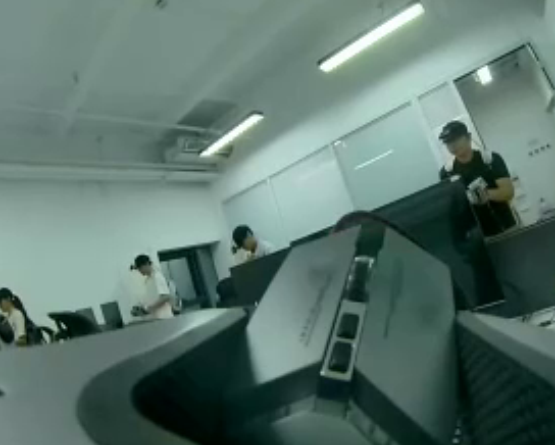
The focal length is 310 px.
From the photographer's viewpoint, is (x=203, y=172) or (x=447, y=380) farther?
(x=203, y=172)

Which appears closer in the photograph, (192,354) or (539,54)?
(192,354)

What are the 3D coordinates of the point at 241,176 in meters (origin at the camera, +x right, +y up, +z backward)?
(-0.566, 0.702, -4.834)

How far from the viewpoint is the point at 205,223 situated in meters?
5.35

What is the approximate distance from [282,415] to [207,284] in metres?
5.50

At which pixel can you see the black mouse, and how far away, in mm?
[339, 354], 95 mm

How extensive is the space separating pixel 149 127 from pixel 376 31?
3486mm

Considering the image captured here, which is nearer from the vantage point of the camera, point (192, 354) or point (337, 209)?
point (192, 354)

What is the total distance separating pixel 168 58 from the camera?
3.15 meters

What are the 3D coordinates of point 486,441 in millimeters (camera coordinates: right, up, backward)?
(61, -75, -77)

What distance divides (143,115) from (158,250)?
1.96m

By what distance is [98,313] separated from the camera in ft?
13.18

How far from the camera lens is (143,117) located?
4205mm

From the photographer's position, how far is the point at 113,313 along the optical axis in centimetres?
359.7

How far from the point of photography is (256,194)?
4727mm

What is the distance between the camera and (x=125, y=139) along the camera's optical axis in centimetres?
451.2

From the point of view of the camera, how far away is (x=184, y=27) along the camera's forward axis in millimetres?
2756

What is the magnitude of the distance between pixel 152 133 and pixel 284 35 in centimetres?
255.8
